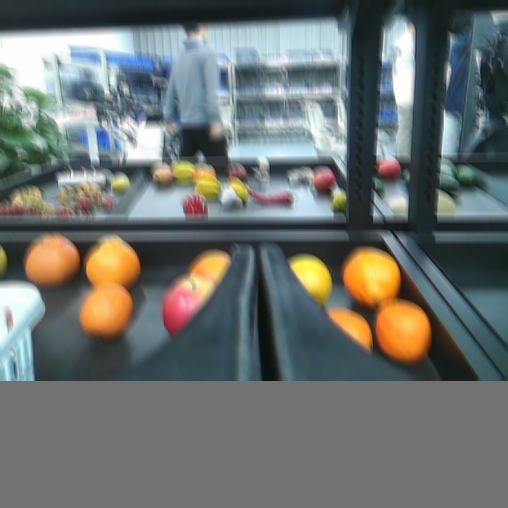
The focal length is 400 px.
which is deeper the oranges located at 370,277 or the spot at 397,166 spot at 397,166
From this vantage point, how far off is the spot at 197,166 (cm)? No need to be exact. 153
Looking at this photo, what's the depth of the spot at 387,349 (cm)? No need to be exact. 54
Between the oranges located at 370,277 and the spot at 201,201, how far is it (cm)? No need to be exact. 56
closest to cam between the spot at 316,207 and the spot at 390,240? spot at 390,240
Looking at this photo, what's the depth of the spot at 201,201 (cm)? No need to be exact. 109
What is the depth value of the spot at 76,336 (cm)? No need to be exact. 63
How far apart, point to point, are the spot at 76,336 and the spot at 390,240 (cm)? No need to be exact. 56
